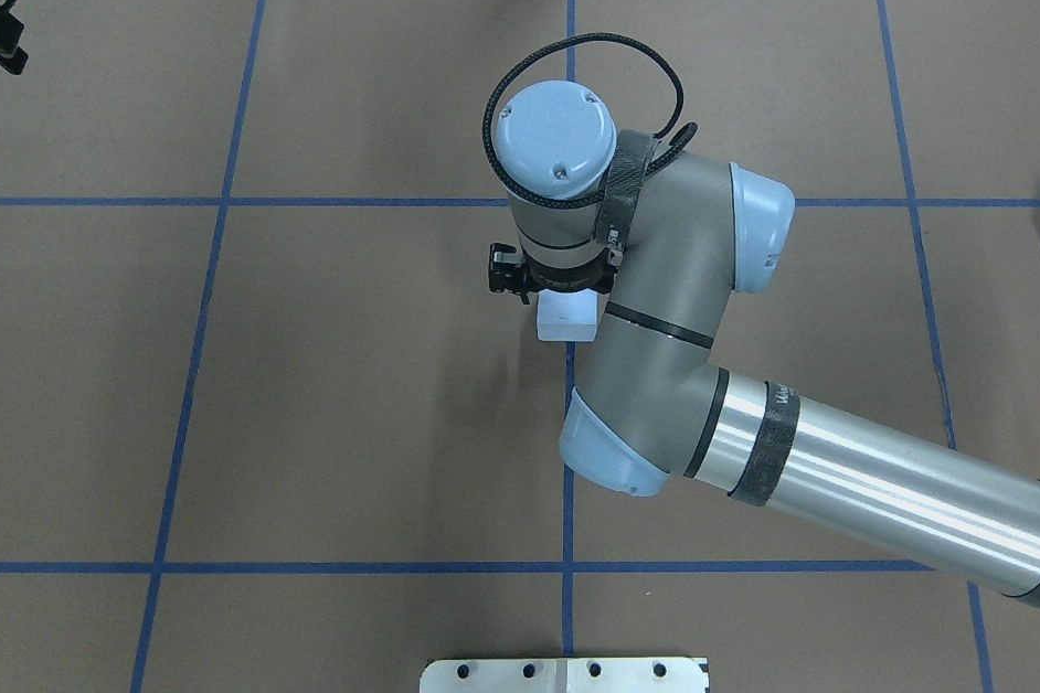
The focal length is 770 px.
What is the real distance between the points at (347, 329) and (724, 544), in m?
0.457
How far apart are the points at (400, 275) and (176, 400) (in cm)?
26.5
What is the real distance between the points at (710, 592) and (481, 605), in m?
0.222
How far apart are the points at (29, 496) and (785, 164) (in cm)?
88.4
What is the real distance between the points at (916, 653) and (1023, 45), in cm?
74.6
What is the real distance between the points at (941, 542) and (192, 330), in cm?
75.0
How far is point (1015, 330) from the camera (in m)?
0.851
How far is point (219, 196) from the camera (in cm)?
89.5
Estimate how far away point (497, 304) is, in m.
0.852
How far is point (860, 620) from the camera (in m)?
0.741
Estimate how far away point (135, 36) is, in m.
0.976
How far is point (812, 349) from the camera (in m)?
0.843
